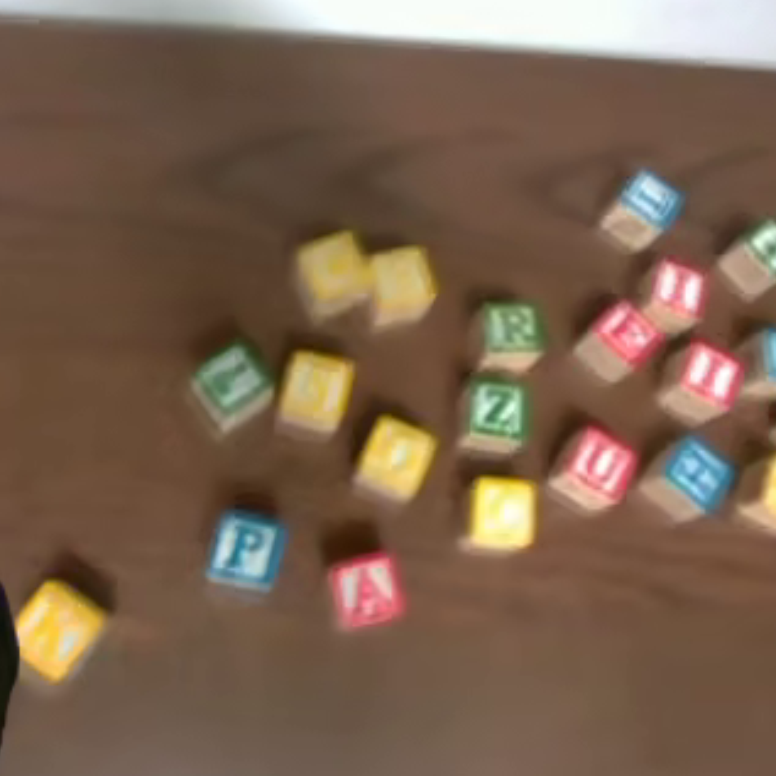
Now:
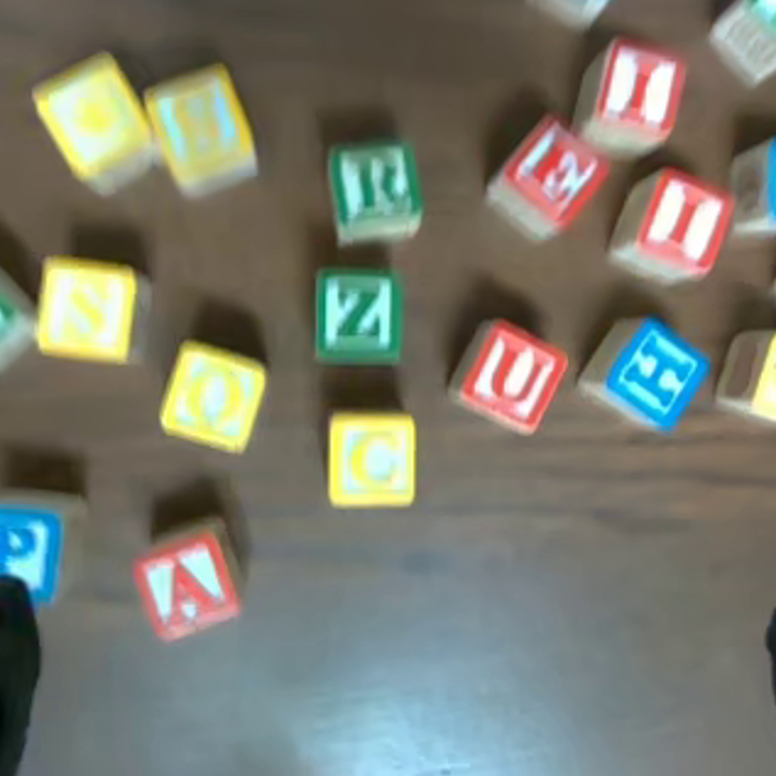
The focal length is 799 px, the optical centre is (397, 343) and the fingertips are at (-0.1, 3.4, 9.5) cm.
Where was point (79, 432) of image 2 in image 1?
[289, 480]
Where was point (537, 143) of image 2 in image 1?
[614, 314]
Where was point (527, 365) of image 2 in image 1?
[611, 456]
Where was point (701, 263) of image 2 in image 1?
[725, 402]
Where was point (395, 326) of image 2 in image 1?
[522, 421]
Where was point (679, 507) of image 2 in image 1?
[709, 588]
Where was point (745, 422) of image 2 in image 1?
[754, 527]
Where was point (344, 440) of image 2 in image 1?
[486, 495]
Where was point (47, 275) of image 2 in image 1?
[293, 360]
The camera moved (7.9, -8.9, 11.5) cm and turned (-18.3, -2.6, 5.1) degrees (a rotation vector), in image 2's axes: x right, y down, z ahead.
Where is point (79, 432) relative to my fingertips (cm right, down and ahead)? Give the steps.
Same point in image 1: (289, 480)
Lens distortion: small
With the camera's turn undone = (289, 480) rotated by (18.3, 2.6, -5.1) degrees = (327, 230)
Parallax in x = 327 - 79 = 248 px
Pixels from centre = 327 - 397 = -70 px
Depth = (focal length × move right - pixels from centre × move ahead) / parallax = (799 × 7.9 - (-70) × 11.5) / 248 = (6312.1 - (-805)) / 248 = 7117.1 / 248 = 28.7 cm
Right of the camera = (x - centre x) × depth / focal length = (79 - 397) × 28.7 / 799 = -11.4 cm
Down from the camera = (y - centre y) × depth / focal length = (432 - 343) × 28.7 / 799 = 3.2 cm
From the fingertips = (right, down, depth) - fingertips = (-11.4, 3.2, 28.7) - (-0.1, 3.4, 9.5) = (-11.3, -0.2, 19.2) cm
If I closed now, would that point be between the fingertips? no
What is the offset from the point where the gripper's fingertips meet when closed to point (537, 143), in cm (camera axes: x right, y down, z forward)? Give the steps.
Same point in image 1: (614, 314)
Lens distortion: small
With the camera's turn undone = (614, 314) rotated by (18.3, 2.6, -5.1) degrees = (655, 21)
Parallax in y = 21 - 143 = -122 px
Pixels from centre = 21 - 343 = -322 px
Depth = (focal length × move down - pixels from centre × move ahead) / parallax = (799 × (-8.9) - (-322) × 11.5) / (-122) = (-7111.1 - (-3703)) / (-122) = -3408.1 / (-122) = 27.9 cm
Right of the camera = (x - centre x) × depth / focal length = (537 - 397) × 27.9 / 799 = 4.9 cm
Down from the camera = (y - centre y) × depth / focal length = (143 - 343) × 27.9 / 799 = -7.0 cm
From the fingertips = (right, down, depth) - fingertips = (4.9, -7.0, 27.9) - (-0.1, 3.4, 9.5) = (5.0, -10.4, 18.4) cm
If I closed now, would that point be between the fingertips? no
